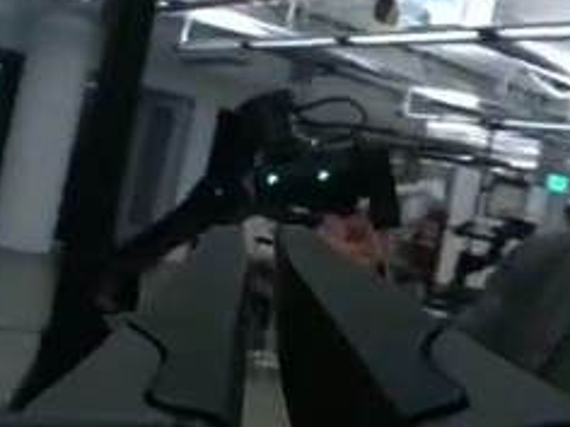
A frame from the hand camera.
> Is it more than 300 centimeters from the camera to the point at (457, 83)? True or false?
true
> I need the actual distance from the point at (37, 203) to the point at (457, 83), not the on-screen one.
About 284 centimeters apart.
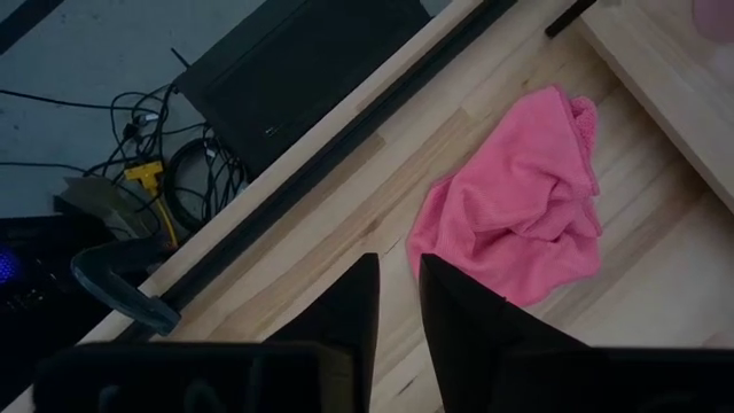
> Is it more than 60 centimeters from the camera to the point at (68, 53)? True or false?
true
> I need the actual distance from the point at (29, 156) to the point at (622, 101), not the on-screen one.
About 145 centimeters apart.
